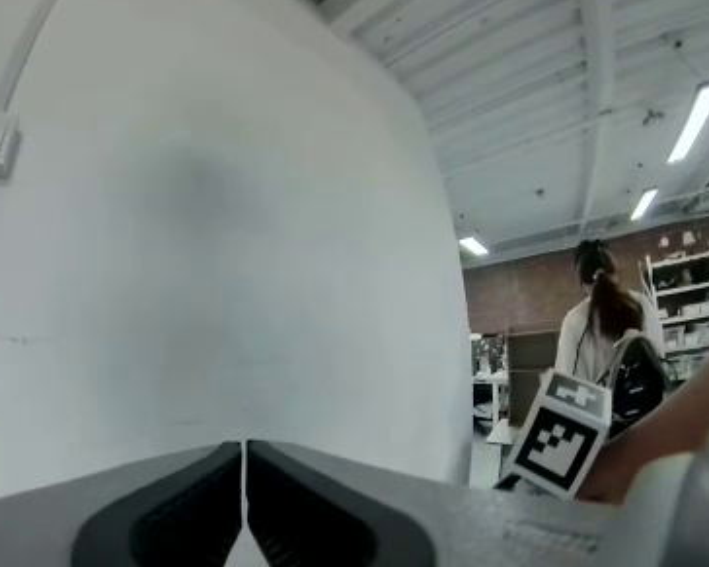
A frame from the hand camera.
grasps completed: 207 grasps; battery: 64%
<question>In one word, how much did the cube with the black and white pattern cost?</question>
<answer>Unknown</answer>
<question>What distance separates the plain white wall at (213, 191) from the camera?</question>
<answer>49.6 centimetres</answer>
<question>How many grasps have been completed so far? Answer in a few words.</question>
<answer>207 grasps</answer>
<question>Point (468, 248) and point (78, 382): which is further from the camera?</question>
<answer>Point (468, 248)</answer>
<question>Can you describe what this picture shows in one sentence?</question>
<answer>A gripper's dark jaws point toward a big, plain white surface, while on the right a person with a long ponytail stands facing away in a room with shelves and ceiling lights.</answer>
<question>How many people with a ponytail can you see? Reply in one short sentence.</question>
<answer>There is one person with a ponytail.</answer>
